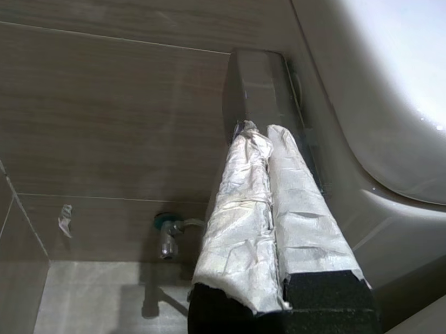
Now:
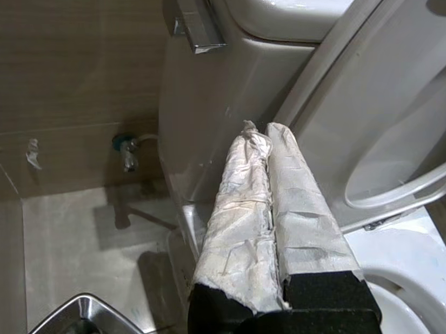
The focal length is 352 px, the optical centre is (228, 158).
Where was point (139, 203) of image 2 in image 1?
[174, 289]
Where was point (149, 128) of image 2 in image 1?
[197, 211]
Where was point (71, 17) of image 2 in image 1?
[124, 83]
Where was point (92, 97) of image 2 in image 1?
[138, 170]
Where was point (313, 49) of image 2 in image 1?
out of view
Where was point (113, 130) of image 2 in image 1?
[157, 207]
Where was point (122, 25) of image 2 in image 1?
[182, 97]
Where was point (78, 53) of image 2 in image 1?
[127, 122]
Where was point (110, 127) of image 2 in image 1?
[154, 204]
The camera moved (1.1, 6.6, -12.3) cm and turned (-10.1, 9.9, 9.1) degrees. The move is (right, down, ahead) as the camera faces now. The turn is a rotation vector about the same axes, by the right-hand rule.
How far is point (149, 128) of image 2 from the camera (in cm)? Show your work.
In image 1: (197, 211)
Lens distortion: small
Corrected for the turn = (197, 211) rotated by (10.1, -9.9, -9.1) degrees = (139, 158)
Disparity in y = 158 − 128 = 30 px
Pixels from centre = 158 − 158 = 0 px
Depth = (focal length × move down − pixels from centre × move ahead) / disparity = (352 × 6.6 − 0 × (-12.3)) / 30 = (2323.2 − 0) / 30 = 2323.2 / 30 = 77.4 cm
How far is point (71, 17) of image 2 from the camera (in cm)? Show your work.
In image 1: (124, 83)
Lens distortion: small
Corrected for the turn = (124, 83) rotated by (10.1, -9.9, -9.1) degrees = (28, 32)
Disparity in x = 28 − 71 = -43 px
Pixels from centre = 28 − 228 = -200 px
Depth = (focal length × move right − pixels from centre × move ahead) / disparity = (352 × 1.1 − (-200) × (-12.3)) / (-43) = (387.2 − 2460) / (-43) = -2072.8 / (-43) = 48.2 cm
